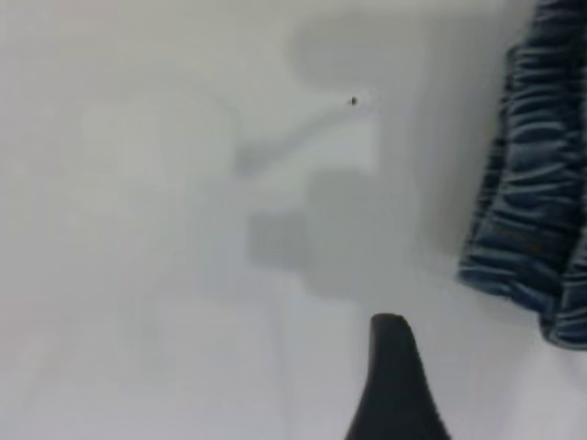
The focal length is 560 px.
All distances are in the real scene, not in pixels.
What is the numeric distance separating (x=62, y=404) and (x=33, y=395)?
0.014 meters

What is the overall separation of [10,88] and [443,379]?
8.68 inches

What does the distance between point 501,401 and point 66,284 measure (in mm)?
184

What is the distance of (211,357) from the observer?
0.766 ft

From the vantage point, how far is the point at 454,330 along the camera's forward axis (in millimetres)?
225

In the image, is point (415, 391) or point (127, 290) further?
point (127, 290)

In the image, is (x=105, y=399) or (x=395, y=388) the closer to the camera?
(x=395, y=388)

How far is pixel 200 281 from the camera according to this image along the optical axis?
23.4cm

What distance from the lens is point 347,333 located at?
0.229 meters

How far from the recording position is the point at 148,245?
0.778ft

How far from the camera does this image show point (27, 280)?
0.792 ft

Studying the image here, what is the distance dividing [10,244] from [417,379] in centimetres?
20.4

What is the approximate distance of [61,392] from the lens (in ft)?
0.796

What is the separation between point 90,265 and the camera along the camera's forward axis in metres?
0.239

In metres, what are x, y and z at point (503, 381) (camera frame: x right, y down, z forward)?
(0.080, 0.061, 0.222)

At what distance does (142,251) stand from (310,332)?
78mm

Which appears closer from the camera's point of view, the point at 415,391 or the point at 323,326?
the point at 415,391

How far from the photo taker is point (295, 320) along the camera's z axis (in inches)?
9.05

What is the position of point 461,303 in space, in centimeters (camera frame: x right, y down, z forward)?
(6.5, 3.1, 22.6)

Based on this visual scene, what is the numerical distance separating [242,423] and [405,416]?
6.34 inches

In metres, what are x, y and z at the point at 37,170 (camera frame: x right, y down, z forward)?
(-0.111, -0.024, 0.240)
